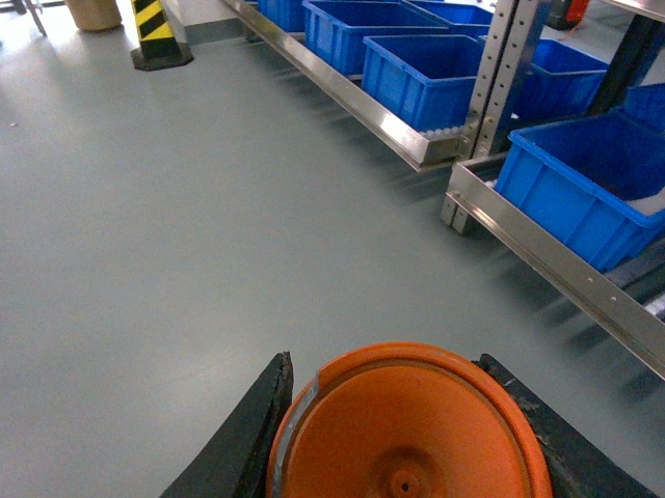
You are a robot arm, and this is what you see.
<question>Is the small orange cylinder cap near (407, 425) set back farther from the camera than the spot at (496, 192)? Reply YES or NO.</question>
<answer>NO</answer>
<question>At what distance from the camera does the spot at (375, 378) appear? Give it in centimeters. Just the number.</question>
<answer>7.3</answer>
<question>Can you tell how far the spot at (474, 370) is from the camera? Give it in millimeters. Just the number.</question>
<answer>72</answer>
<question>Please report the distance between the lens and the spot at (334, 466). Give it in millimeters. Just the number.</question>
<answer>70</answer>
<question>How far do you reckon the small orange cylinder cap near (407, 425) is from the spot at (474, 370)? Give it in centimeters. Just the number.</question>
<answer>1.5</answer>
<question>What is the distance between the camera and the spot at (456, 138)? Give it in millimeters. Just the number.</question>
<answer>1265</answer>
